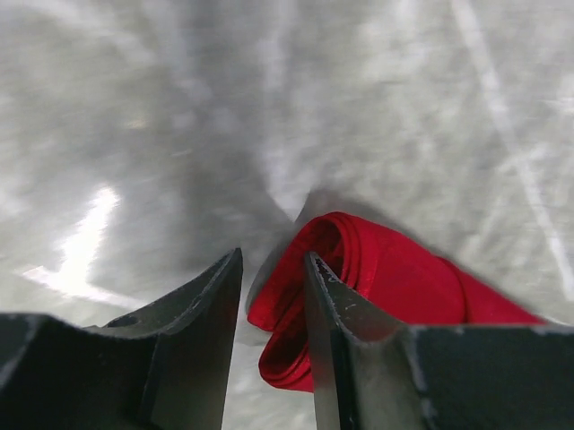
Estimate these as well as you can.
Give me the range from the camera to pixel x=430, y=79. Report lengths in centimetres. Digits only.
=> 15.0
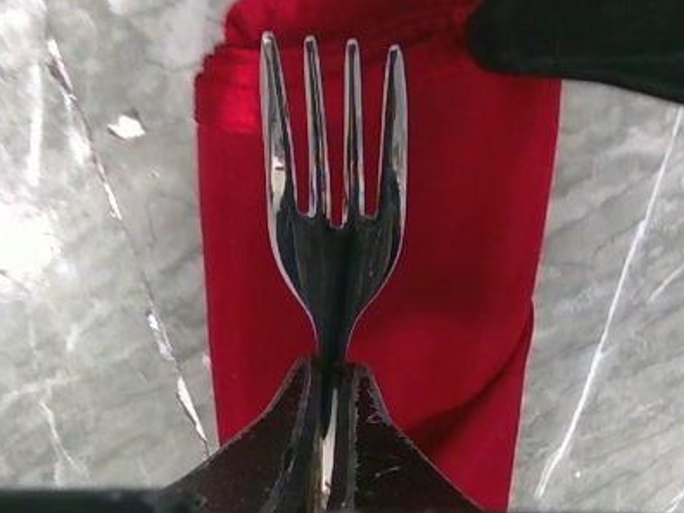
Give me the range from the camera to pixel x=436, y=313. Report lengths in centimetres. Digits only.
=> 18.0
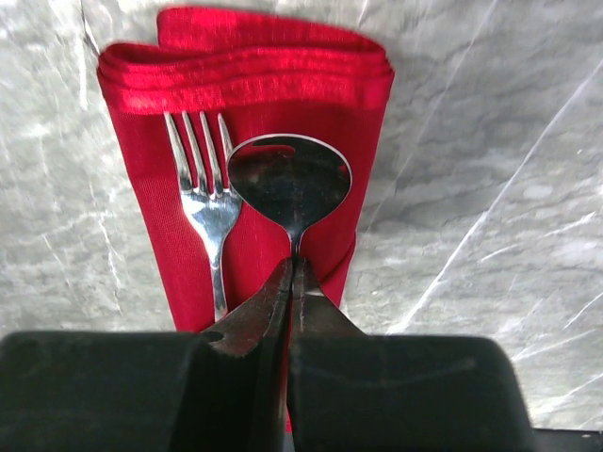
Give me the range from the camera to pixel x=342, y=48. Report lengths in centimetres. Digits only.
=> 10.5
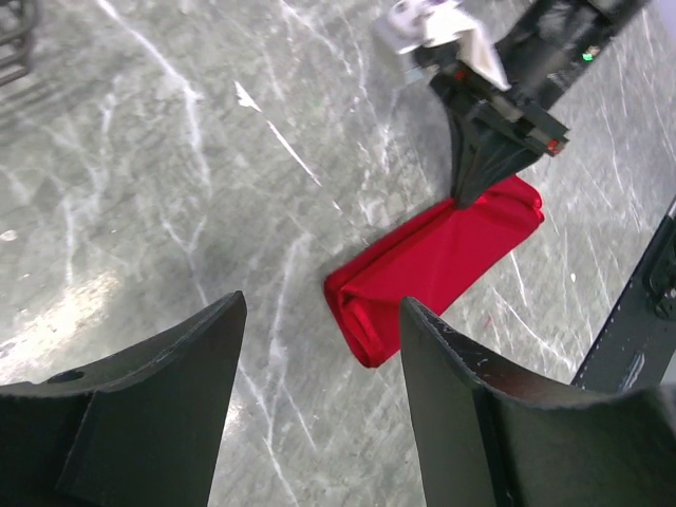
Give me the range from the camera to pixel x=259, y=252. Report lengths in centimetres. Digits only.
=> 30.3
